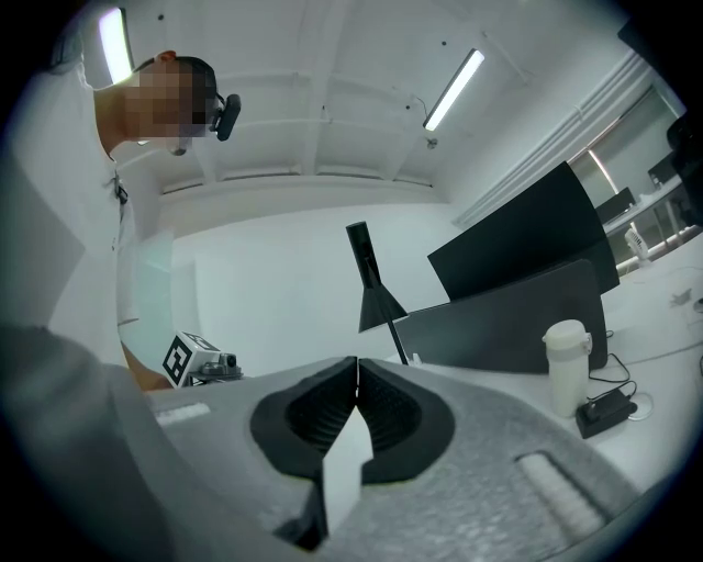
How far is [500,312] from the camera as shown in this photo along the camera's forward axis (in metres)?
0.34

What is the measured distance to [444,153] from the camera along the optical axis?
8.664ft

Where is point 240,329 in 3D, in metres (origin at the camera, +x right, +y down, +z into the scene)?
(-1.062, 0.485, 1.351)

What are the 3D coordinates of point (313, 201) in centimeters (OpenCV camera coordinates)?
(-57.6, -112.5, 226.7)

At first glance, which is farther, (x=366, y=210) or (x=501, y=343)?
(x=366, y=210)

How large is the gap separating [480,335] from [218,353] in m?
0.64

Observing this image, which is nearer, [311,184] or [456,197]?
[311,184]

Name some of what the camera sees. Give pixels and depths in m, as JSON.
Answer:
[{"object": "shade", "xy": [378, 303], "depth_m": 0.377}]

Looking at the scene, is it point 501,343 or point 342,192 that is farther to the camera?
point 342,192

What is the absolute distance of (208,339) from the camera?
1.23 meters

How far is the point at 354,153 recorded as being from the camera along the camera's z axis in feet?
7.94

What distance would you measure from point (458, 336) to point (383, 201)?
267.2 cm

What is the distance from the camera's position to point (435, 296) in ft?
6.86

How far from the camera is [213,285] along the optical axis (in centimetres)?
140.1

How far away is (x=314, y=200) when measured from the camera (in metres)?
2.28

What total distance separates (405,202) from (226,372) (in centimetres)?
329.7

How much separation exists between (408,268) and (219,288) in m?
2.20

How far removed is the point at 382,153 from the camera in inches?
99.35
